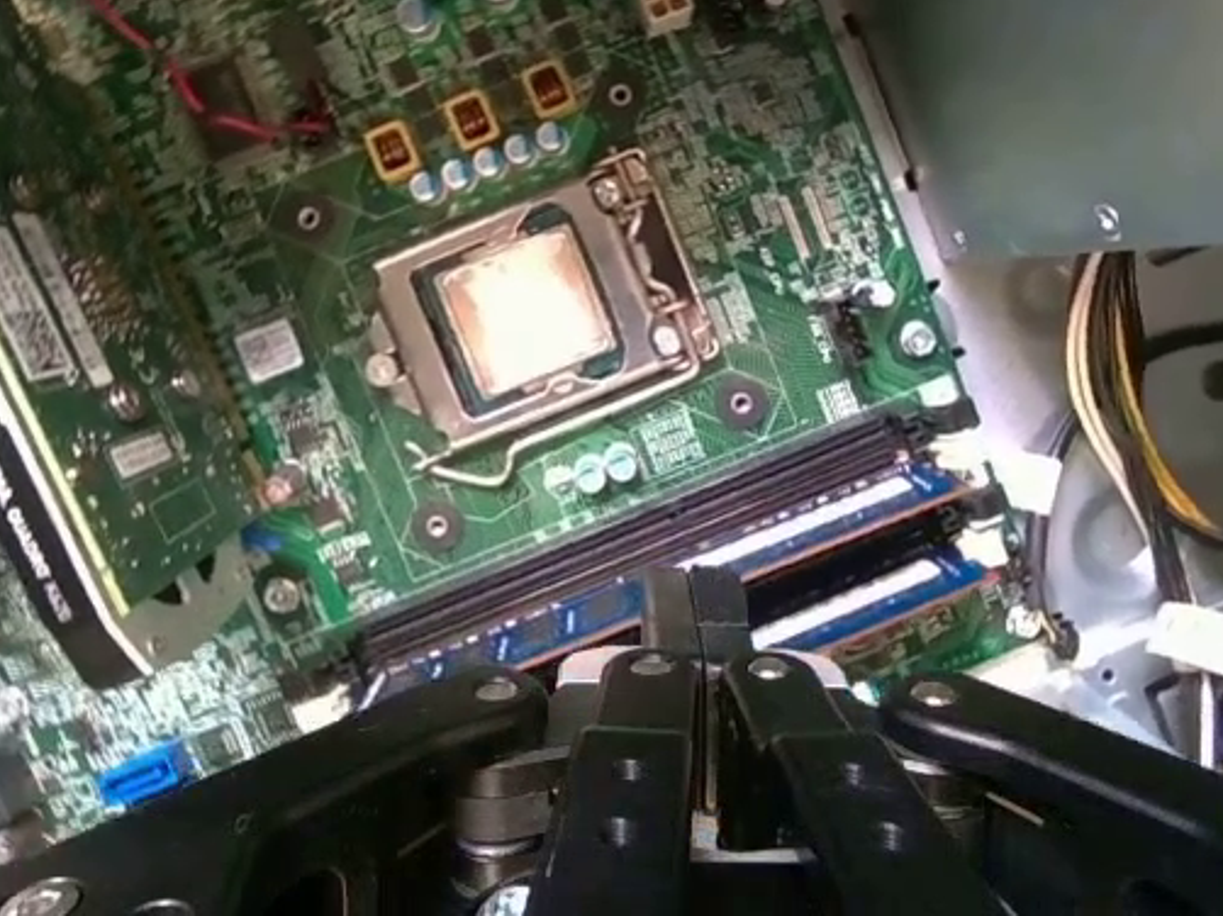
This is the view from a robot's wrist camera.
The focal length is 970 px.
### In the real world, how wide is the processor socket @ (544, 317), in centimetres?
5.0

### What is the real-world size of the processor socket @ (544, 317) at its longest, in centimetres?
7.3

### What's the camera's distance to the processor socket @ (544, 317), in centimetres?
21.3

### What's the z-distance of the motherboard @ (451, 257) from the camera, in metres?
0.212

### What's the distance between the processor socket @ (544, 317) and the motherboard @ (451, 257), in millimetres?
24

